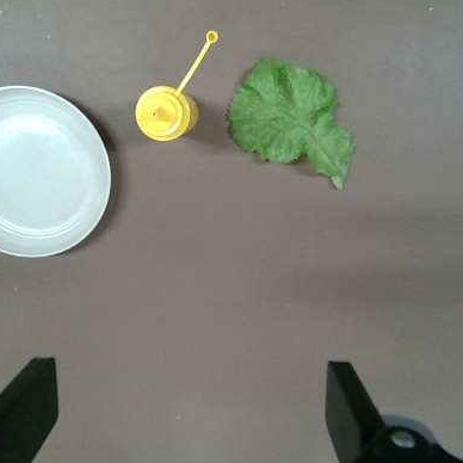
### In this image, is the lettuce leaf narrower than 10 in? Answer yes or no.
Yes

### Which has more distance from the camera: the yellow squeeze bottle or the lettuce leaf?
The lettuce leaf

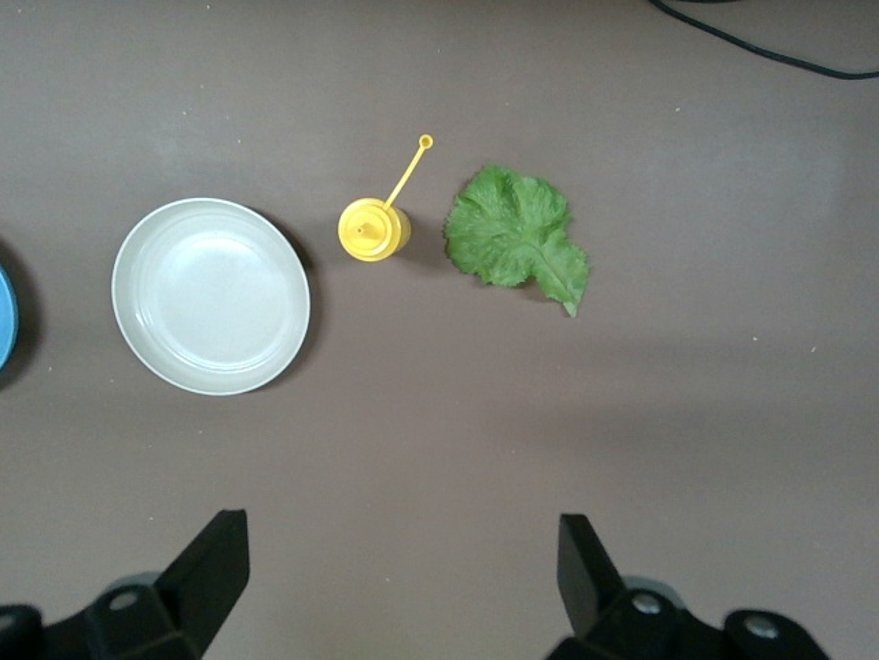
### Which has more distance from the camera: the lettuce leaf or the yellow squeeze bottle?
The lettuce leaf

